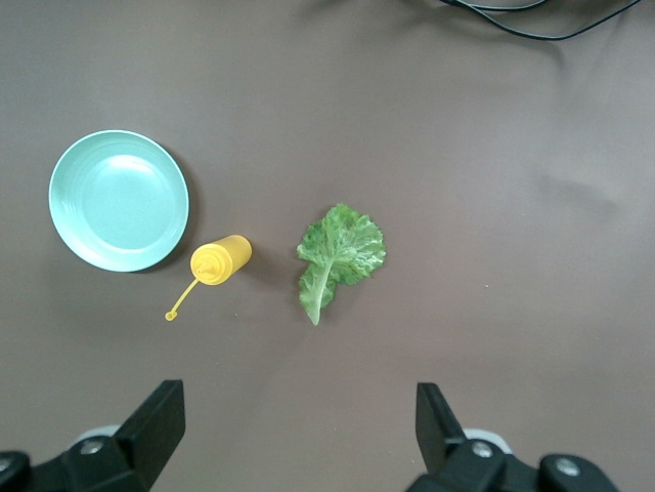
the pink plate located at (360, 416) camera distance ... Can't see any pink plate
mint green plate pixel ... (120, 200)
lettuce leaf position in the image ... (338, 256)
